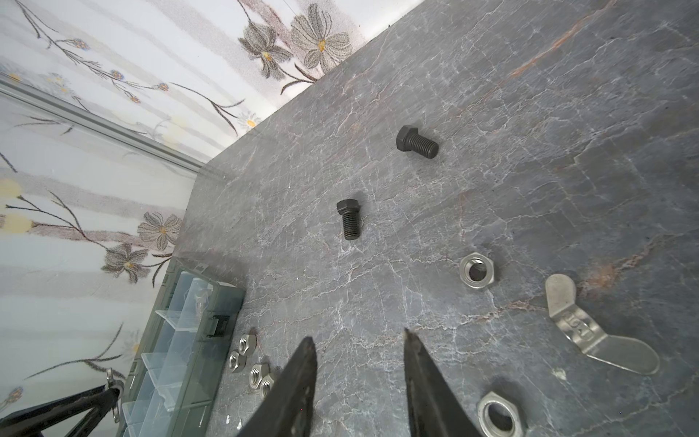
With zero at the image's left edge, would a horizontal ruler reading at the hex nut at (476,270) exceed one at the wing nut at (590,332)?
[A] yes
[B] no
B

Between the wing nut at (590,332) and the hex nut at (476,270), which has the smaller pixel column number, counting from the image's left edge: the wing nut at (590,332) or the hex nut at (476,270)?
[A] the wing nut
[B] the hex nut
B

